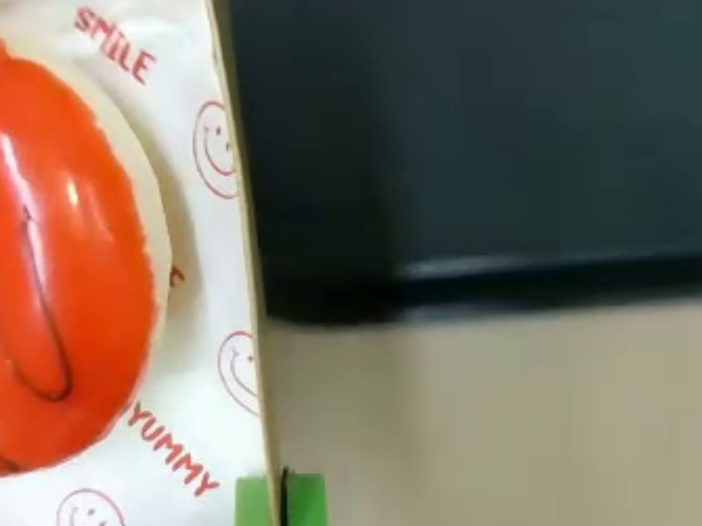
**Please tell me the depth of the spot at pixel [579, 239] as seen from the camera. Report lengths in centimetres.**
Approx. 25 cm.

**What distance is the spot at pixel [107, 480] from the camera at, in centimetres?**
Approx. 18 cm.

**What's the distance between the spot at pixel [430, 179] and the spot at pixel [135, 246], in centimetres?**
Approx. 14 cm.

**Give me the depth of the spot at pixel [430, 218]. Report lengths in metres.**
Approx. 0.26 m.

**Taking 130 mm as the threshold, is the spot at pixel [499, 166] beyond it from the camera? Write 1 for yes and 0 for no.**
1

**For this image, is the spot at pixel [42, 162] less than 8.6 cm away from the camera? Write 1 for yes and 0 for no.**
0

